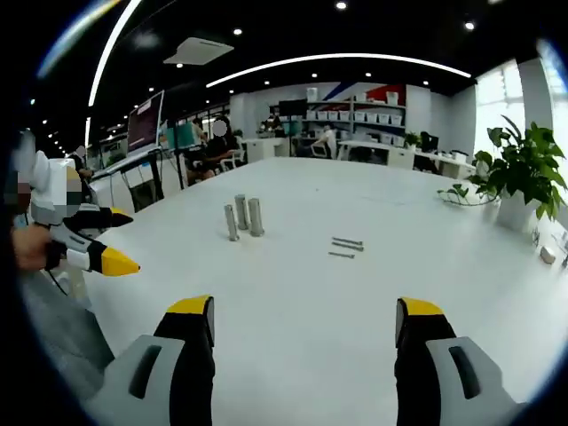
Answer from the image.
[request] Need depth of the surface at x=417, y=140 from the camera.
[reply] 2.6 m
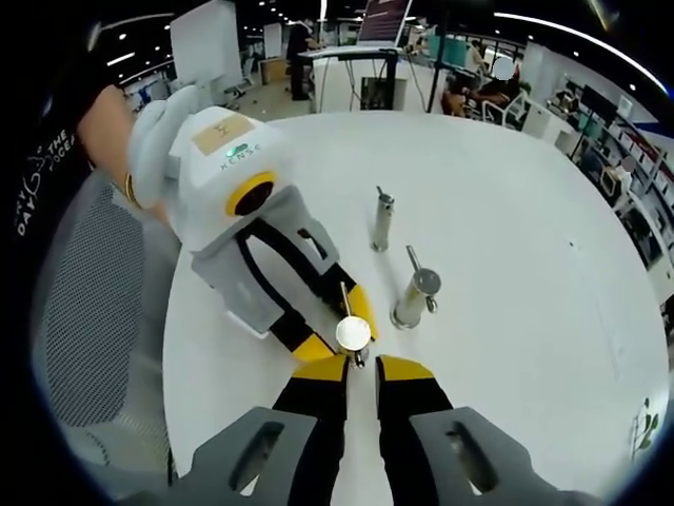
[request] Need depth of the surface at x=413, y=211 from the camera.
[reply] 0.3 m
